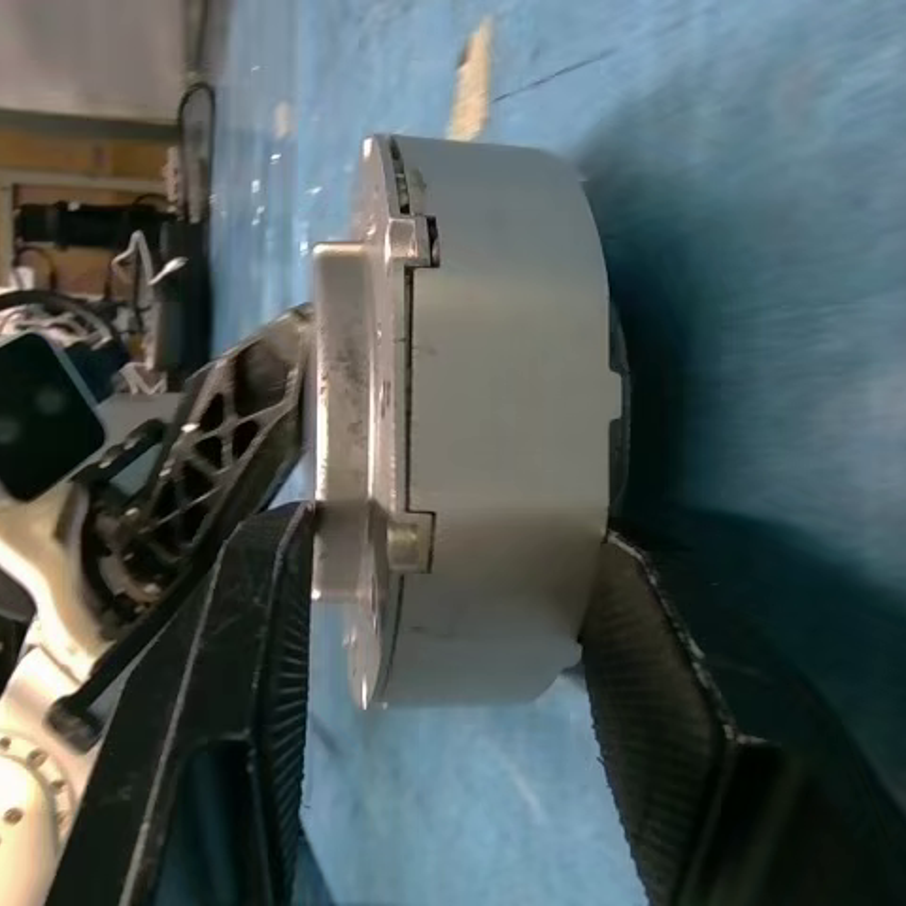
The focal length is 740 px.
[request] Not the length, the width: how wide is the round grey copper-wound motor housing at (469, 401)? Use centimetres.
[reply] 3.6 cm
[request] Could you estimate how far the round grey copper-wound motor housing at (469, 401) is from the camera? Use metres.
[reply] 0.081 m
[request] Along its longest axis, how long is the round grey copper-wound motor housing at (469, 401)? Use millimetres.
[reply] 72 mm
